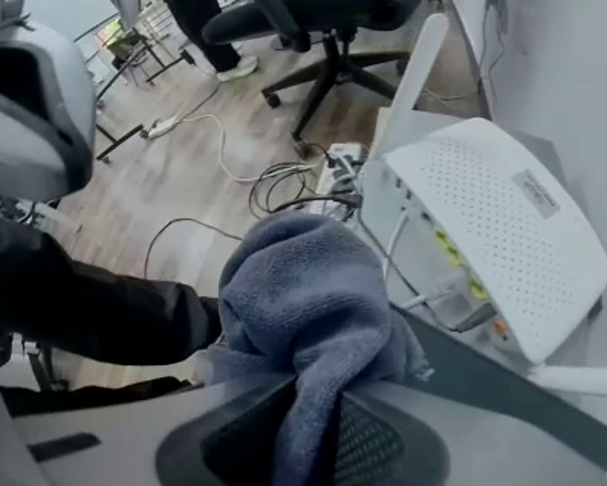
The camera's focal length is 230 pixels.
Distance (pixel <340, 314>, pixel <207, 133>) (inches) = 49.0
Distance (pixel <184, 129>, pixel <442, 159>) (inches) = 56.3
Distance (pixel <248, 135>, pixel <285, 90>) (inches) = 12.6
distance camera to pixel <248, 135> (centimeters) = 94.7
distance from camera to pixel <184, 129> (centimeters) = 118.5
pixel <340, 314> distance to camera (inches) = 3.5
